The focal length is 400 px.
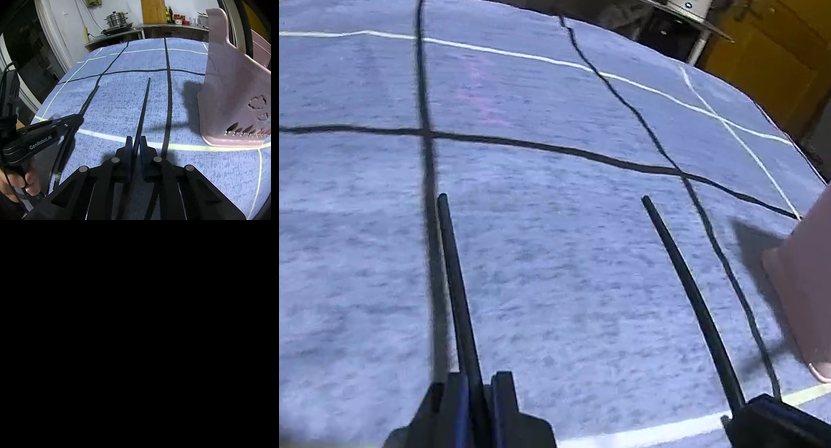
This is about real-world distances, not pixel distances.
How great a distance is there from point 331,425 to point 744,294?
21.1cm

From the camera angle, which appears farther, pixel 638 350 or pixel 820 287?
pixel 820 287

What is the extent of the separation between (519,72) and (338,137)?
6.61 inches

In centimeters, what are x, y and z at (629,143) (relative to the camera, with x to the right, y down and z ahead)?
(5.2, -5.6, 27.3)

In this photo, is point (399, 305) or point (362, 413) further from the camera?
point (399, 305)

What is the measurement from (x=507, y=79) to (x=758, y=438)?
270mm

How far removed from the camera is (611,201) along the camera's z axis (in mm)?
219

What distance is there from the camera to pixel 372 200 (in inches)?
6.18

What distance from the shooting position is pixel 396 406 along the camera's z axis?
0.344 ft

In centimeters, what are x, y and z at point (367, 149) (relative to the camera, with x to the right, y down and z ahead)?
(-8.8, -3.8, 17.8)

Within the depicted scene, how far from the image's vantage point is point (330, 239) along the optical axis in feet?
0.444

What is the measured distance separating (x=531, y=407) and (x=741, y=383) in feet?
0.352

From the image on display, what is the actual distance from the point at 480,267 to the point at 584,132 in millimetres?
140

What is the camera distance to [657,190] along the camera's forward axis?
0.244m

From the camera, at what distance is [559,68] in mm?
337

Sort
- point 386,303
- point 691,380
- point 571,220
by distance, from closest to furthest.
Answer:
point 386,303 → point 691,380 → point 571,220

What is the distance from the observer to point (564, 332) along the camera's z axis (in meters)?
0.149

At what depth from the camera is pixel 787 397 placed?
0.171 meters

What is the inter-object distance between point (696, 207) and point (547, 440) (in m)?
0.198

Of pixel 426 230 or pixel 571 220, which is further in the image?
pixel 571 220

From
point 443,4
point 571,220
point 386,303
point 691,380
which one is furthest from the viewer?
point 443,4

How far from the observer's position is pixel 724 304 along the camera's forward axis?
198mm

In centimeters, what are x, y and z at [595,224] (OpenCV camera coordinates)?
(2.0, 0.0, 20.1)
